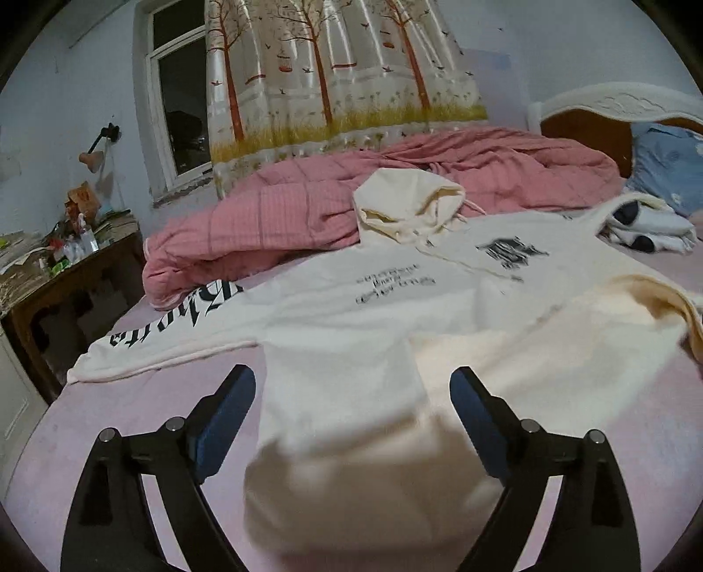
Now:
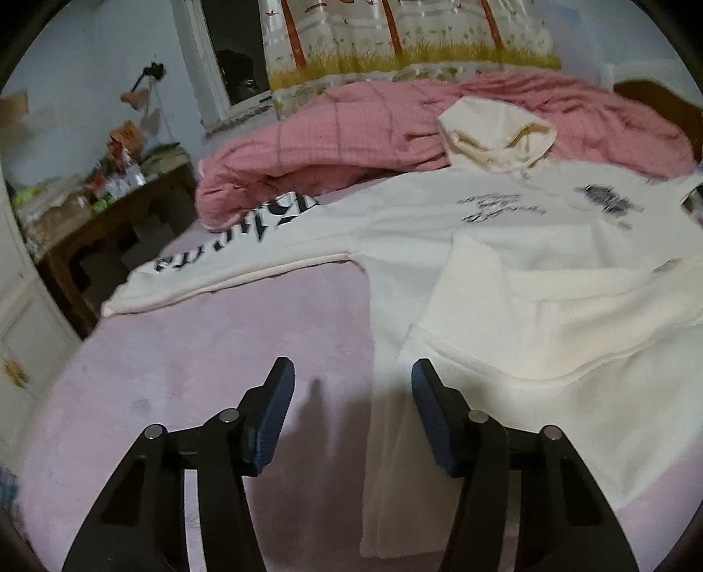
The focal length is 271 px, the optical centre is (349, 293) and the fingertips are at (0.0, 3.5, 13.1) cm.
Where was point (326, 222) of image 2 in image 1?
[244, 310]
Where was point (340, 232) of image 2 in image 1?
[254, 319]
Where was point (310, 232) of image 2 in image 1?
[231, 319]
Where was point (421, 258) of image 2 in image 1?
[313, 343]
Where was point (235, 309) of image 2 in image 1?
[174, 384]
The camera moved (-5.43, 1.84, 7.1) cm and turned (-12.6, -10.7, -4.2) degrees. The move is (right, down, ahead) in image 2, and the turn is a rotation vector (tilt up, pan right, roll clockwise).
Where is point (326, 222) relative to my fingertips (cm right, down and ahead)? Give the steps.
Same point in image 1: (244, 310)
Lens distortion: too large to triangulate
Depth by eye ≈ 33.2 cm
Right of the camera ≈ -2.9 cm
Down from the camera ≈ -8.9 cm
From the fingertips = (right, down, depth) - fingertips = (-2.9, -8.9, 33.2) - (0.0, 3.5, 13.1) = (-2.9, -12.4, 20.1) cm
Between the fingers? no
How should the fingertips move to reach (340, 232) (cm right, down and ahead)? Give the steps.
Same point in image 1: (254, 319)
Lens distortion: too large to triangulate
Depth by eye ≈ 30.8 cm
Right of the camera ≈ -1.1 cm
Down from the camera ≈ -7.1 cm
From the fingertips = (right, down, depth) - fingertips = (-1.1, -7.1, 30.8) - (0.0, 3.5, 13.1) = (-1.1, -10.6, 17.7) cm
Between the fingers? no
